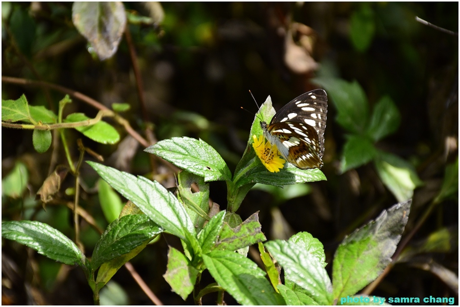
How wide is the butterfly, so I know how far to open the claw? I'd put it at 0.051 m.
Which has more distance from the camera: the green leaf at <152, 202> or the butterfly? The butterfly is further away.
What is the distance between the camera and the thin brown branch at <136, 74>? Somewhere near 0.557 m.
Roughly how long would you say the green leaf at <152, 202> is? Around 0.078 m long.
